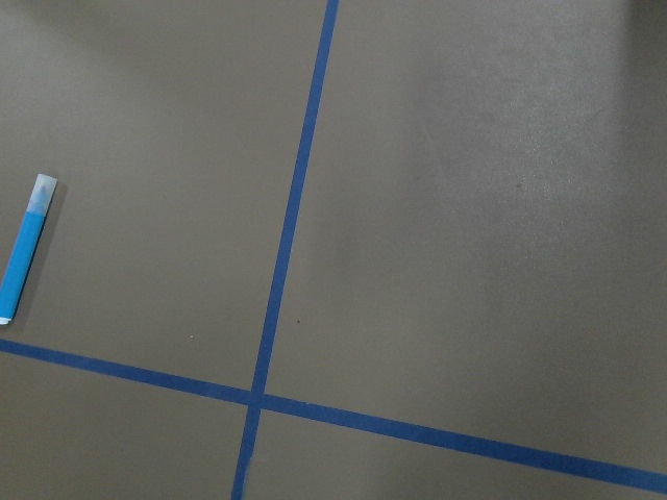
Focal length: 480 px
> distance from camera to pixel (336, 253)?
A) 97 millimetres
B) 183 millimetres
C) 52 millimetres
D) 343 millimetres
D) 343 millimetres
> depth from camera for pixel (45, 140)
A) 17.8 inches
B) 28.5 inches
A) 17.8 inches
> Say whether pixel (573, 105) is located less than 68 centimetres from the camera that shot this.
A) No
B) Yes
B) Yes
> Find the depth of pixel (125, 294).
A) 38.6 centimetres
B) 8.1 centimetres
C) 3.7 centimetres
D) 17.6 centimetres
A) 38.6 centimetres
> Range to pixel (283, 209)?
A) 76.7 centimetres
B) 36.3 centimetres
B) 36.3 centimetres
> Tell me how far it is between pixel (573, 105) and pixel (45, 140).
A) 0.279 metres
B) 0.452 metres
B) 0.452 metres
